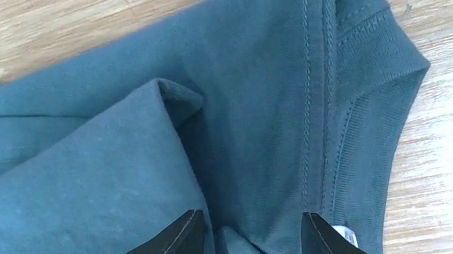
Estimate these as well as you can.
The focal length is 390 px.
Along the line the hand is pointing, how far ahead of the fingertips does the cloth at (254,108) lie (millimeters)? 43 millimeters along the approach axis.
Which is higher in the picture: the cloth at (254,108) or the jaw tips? The cloth at (254,108) is higher in the picture.
